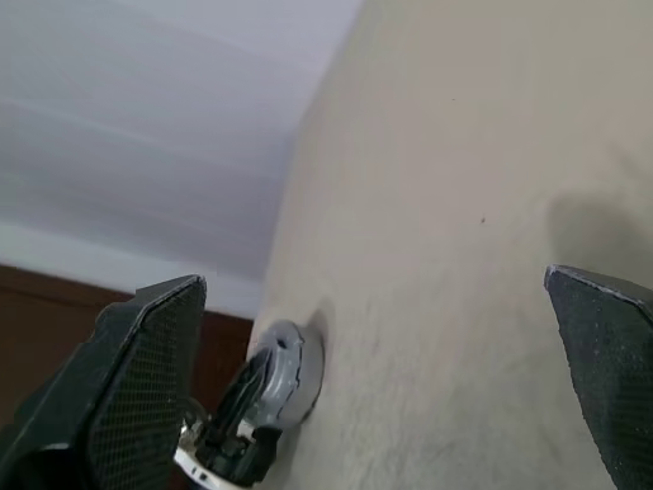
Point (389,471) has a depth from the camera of 21.2 centimetres.
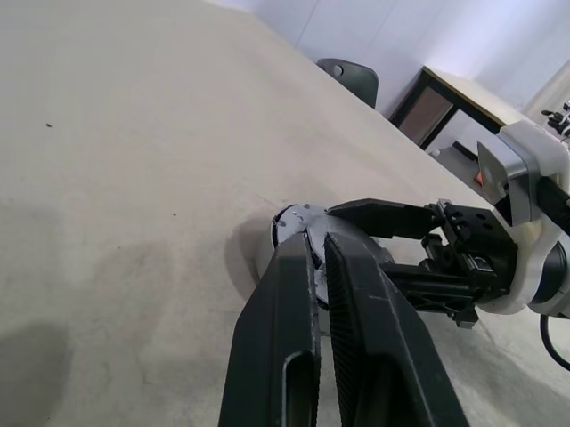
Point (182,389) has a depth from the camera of 15.9 centimetres.
